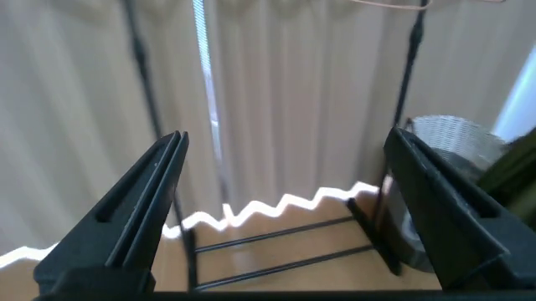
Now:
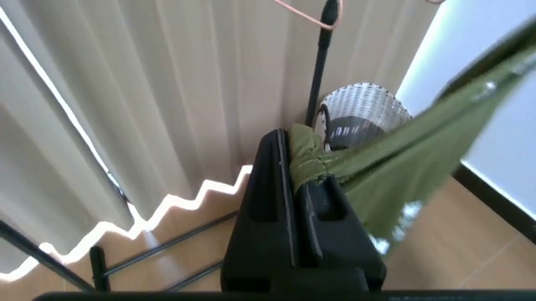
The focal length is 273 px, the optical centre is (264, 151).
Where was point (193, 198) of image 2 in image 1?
[275, 207]
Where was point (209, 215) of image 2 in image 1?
[288, 224]
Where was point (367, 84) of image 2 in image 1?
[452, 117]
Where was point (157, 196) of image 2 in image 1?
[247, 198]
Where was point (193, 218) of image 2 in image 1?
[272, 224]
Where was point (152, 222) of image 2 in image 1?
[238, 220]
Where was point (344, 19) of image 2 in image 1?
[430, 59]
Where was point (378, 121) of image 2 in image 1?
[467, 154]
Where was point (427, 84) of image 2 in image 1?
[523, 131]
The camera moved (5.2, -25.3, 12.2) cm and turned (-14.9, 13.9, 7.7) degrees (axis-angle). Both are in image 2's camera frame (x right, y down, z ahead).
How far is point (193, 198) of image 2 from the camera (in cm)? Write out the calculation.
In image 1: (275, 207)
Lens distortion: small
Corrected for the turn = (275, 207) rotated by (14.9, -13.9, -7.7) degrees = (211, 138)
Parallax in y = 138 - 198 = -60 px
Pixels from centre = 138 - 151 = -13 px
Depth = (focal length * move down - pixels from centre * move ahead) / parallax = (273 * (-25.3) - (-13) * 12.2) / (-60) = (-6906.9 - (-158.6)) / (-60) = -6748.3 / (-60) = 112.5 cm
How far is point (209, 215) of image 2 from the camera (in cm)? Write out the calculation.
In image 1: (288, 224)
Lens distortion: small
Corrected for the turn = (288, 224) rotated by (14.9, -13.9, -7.7) degrees = (226, 152)
Parallax in y = 152 - 215 = -63 px
Pixels from centre = 152 - 151 = 1 px
Depth = (focal length * move down - pixels from centre * move ahead) / parallax = (273 * (-25.3) - 1 * 12.2) / (-63) = (-6906.9 - 12.2) / (-63) = -6919.1 / (-63) = 109.8 cm
